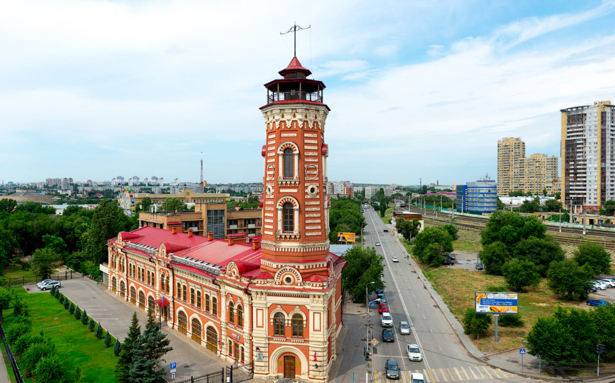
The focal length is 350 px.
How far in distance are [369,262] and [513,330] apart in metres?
23.2

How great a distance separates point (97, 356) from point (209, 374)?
55.4ft

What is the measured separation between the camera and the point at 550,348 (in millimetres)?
36125

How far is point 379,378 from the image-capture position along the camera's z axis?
36438mm

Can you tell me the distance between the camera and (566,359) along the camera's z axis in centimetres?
3622

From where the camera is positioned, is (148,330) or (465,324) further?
(465,324)

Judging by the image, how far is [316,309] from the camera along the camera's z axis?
3431 cm

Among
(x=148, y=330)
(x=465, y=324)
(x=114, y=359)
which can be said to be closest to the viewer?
(x=148, y=330)

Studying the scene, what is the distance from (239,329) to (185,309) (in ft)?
45.2

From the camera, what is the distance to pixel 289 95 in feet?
125

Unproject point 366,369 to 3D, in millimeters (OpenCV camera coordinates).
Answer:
(6317, 19140, 38156)

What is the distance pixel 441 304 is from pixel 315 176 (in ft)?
131

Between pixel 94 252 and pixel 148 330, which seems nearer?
pixel 148 330

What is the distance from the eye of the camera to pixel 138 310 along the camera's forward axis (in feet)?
194

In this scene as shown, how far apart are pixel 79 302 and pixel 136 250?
50.4 ft

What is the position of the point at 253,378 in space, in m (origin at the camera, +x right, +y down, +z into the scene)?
(-5.42, 18.77, 35.50)

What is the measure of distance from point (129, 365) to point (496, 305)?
43831 millimetres

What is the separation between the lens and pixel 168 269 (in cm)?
5056

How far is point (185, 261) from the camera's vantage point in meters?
47.4

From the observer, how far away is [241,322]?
124 feet

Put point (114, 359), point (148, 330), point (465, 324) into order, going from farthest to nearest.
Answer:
1. point (465, 324)
2. point (114, 359)
3. point (148, 330)

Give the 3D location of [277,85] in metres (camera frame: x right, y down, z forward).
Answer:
(-3.21, -11.38, 37.97)
